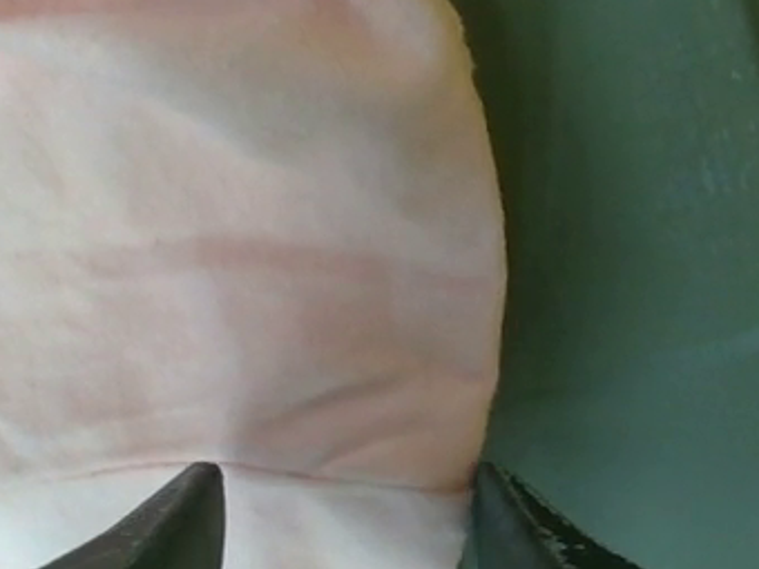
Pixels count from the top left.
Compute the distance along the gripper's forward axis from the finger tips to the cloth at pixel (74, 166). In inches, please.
1.8

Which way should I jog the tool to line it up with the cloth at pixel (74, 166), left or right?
left

